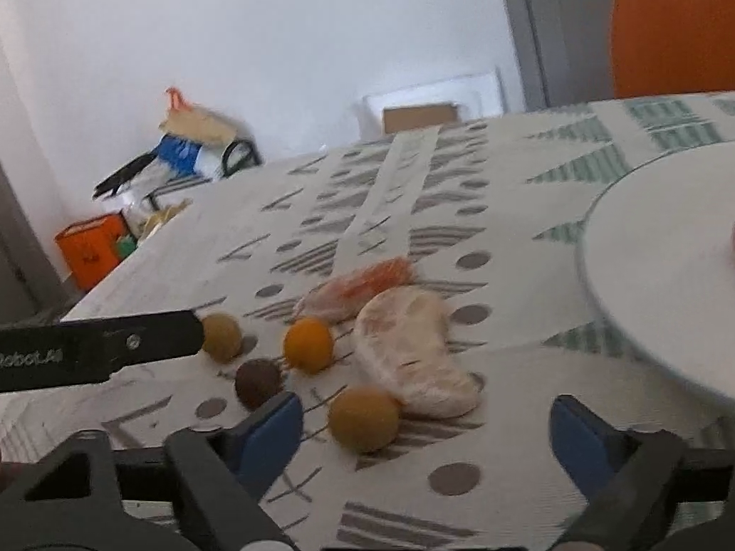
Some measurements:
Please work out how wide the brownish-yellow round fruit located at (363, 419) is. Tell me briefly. About 2.7 cm.
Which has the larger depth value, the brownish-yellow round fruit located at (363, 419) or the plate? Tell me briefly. It's the plate.
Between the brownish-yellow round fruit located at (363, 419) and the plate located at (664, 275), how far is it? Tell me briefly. Looks like 14.1 cm.
